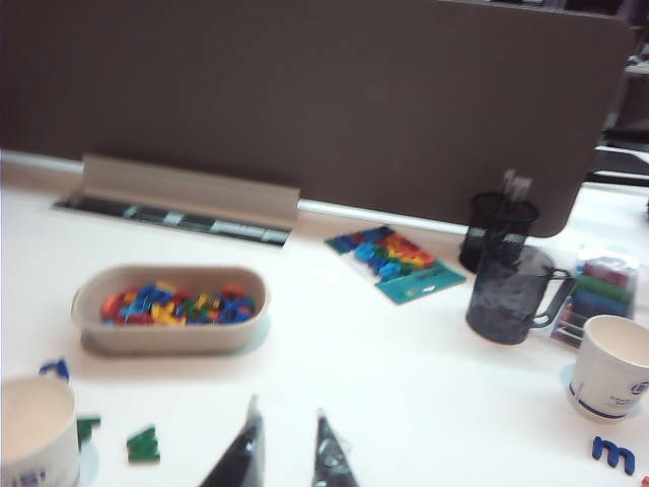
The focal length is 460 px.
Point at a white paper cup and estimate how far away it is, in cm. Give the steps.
Location: (609, 380)
Endpoints: (600, 419), (626, 319)
Size in the image = √((626 - 600)² + (419 - 319)²) = 103 px
True size ≈ 10.0 cm
Distance from the camera = focal length · true size / size in the image = 460 · 10.0 / 103 = 44.7 cm
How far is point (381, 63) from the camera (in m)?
0.644
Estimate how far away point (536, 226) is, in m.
0.720
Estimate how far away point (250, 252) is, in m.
0.656
